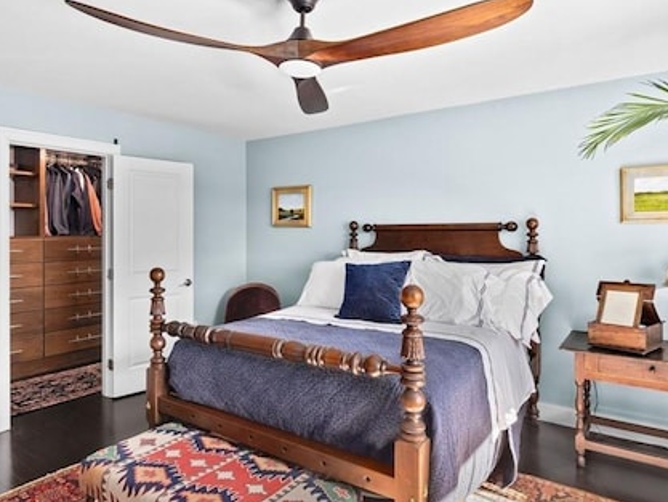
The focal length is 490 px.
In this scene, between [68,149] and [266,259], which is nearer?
[68,149]

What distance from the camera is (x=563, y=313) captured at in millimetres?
3714

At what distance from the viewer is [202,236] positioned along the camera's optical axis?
4990mm

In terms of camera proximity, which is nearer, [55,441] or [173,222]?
[55,441]

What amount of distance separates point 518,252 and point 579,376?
105 centimetres

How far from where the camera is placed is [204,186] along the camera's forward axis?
5.01 m

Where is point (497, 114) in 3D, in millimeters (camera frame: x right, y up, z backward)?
(1271, 1073, -3913)

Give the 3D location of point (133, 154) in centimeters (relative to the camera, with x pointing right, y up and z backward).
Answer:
(-181, 87, -430)

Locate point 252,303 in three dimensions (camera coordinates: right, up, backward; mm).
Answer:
(-838, -532, -4965)

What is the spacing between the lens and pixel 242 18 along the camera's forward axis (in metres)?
2.31

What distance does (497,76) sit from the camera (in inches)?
131

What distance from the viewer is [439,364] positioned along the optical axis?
2359mm

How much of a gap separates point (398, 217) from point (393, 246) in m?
0.26

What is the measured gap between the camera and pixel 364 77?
10.8 feet

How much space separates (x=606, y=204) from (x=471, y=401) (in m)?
1.99

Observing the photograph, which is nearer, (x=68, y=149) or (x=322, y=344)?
(x=322, y=344)

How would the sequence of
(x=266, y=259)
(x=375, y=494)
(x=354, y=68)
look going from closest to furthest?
(x=375, y=494)
(x=354, y=68)
(x=266, y=259)

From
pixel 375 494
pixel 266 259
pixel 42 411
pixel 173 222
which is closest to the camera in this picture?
pixel 375 494

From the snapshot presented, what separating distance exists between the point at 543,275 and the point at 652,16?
6.00 ft

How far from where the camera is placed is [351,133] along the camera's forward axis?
469 centimetres

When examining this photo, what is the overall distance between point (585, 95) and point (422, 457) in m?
2.89

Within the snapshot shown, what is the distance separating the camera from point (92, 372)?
15.9ft

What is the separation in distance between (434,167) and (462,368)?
220 centimetres
